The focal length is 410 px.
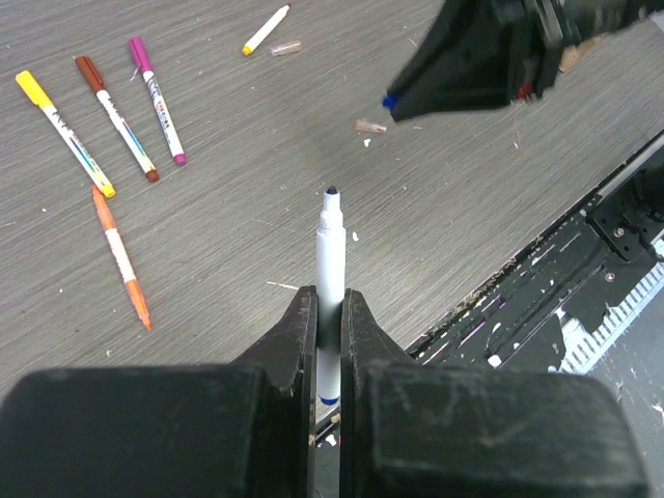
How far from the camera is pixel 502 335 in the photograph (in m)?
0.407

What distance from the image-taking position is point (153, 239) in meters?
0.358

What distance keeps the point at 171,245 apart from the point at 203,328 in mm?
79

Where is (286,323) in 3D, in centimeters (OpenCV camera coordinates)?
(-1.2, 1.9, 10.7)

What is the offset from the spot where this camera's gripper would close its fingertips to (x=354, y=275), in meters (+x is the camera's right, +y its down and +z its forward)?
(0.023, 0.007, 0.241)

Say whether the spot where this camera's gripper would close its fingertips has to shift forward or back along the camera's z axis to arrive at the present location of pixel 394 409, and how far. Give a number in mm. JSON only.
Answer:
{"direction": "back", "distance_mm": 114}

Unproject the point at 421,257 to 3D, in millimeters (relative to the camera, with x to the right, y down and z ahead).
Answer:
(90, 7, 411)

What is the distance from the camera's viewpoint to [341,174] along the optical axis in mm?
415

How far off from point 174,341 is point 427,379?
1.130 ft

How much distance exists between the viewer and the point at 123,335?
1.094 feet

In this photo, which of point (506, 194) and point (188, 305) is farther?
point (506, 194)

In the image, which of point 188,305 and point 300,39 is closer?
point 188,305

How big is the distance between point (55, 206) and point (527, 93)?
1.246 ft

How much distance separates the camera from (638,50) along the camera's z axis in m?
0.568

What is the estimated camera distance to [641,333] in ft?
1.456

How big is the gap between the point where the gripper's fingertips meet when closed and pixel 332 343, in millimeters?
21

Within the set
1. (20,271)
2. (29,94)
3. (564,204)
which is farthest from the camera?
(564,204)

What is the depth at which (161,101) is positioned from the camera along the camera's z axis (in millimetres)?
384

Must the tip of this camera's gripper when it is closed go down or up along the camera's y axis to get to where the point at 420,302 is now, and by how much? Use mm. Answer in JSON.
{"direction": "down", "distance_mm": 34}

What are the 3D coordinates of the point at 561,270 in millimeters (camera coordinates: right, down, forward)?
(253, 22, 443)

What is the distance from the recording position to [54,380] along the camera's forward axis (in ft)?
0.109

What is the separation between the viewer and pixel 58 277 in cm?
33.3

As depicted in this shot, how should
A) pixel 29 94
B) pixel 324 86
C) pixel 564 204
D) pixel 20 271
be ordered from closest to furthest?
pixel 20 271 < pixel 29 94 < pixel 324 86 < pixel 564 204

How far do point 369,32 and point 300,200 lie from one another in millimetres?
231

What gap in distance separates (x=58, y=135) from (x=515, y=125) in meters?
0.484

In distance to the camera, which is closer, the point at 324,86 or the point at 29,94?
the point at 29,94

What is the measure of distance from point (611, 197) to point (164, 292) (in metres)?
0.502
